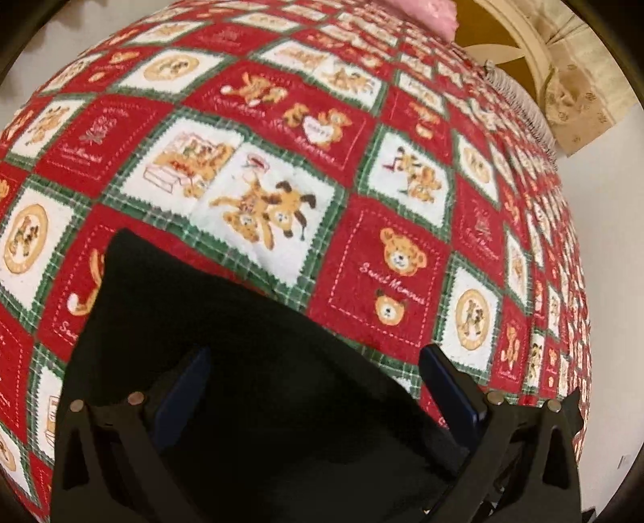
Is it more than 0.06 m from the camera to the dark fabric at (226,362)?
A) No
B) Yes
B) Yes

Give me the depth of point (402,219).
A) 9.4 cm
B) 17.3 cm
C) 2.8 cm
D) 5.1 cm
B) 17.3 cm

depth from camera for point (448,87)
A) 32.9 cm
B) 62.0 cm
A) 32.9 cm

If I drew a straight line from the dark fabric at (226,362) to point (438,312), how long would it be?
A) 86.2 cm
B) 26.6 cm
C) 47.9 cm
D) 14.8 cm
D) 14.8 cm

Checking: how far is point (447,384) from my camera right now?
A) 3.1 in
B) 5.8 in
A) 3.1 in

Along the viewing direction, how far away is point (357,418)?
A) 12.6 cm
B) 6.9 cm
A) 12.6 cm

